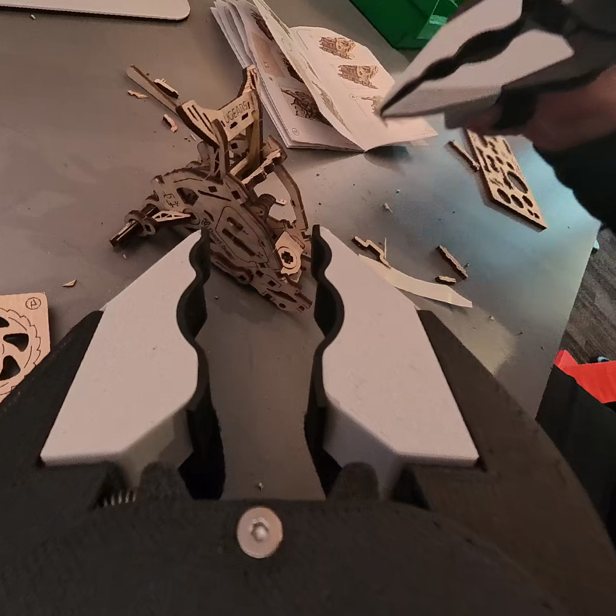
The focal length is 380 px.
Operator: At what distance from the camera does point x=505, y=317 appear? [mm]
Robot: 323mm
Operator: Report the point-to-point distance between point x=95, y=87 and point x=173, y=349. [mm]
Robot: 201mm
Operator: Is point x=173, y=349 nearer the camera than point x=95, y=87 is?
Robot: Yes
